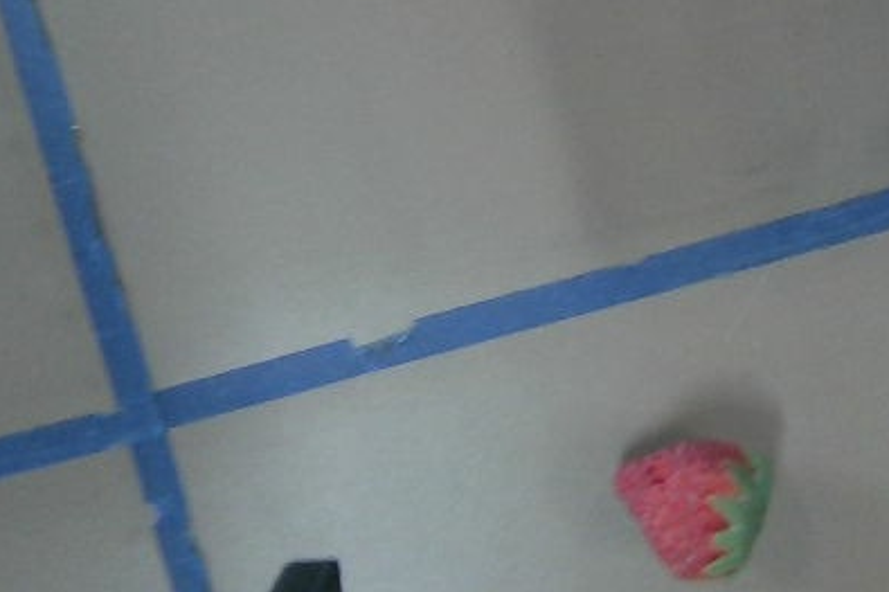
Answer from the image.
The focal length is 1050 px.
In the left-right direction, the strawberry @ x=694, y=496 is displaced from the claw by 14 mm to the right.
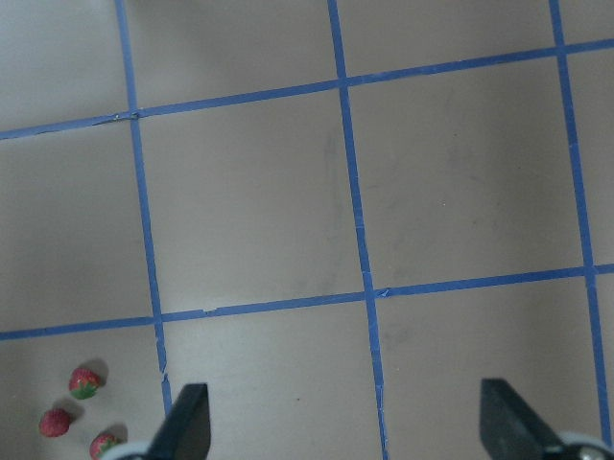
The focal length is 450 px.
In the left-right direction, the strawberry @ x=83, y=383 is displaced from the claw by 268 mm to the left.
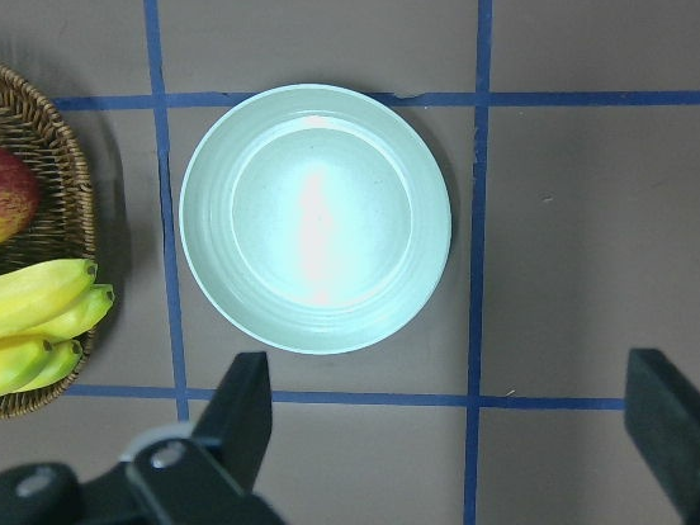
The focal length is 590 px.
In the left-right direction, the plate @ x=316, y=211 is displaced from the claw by 83 mm to the left.
